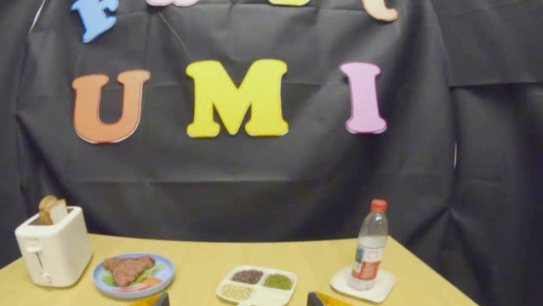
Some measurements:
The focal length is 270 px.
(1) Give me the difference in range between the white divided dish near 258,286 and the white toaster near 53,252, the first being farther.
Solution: 14.3 cm
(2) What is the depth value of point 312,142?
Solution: 98.1 cm
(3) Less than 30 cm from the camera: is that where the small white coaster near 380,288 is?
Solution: no
